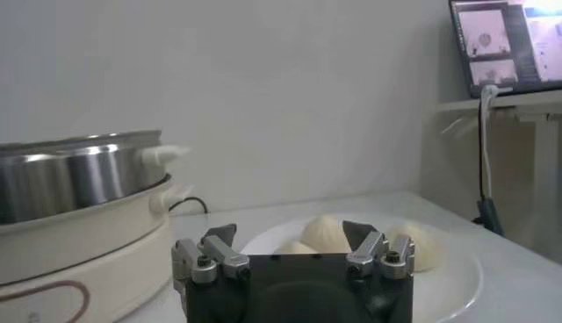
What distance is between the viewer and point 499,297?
12.66 inches

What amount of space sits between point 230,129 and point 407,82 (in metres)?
0.485

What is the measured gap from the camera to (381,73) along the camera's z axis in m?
0.763

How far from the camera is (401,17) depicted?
750 millimetres

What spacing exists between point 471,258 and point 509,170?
54.5 cm

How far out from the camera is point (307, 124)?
2.492ft

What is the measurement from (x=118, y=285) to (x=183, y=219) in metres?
0.397

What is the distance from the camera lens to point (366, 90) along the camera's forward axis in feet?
2.510

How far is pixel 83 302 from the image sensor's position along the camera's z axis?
1.031ft

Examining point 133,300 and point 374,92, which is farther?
point 374,92

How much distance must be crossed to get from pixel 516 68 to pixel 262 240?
0.747 m

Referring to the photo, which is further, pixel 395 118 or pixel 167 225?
pixel 395 118

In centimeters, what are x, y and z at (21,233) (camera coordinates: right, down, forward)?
(-25.5, 6.6, 28.1)

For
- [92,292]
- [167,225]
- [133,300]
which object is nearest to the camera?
[92,292]

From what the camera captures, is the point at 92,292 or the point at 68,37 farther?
the point at 68,37

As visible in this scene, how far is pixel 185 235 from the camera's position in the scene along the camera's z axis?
618 millimetres

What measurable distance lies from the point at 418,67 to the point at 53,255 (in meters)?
0.840

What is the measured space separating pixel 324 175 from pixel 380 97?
255 millimetres

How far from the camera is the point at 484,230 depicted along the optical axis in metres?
0.516

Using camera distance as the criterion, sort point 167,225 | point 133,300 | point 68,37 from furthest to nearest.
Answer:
point 68,37 > point 167,225 > point 133,300

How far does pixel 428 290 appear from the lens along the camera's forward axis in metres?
0.337

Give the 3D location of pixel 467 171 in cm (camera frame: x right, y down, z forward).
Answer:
(52.3, 1.9, 82.4)

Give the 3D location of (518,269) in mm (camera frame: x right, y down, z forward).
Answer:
(308, 138, 379)
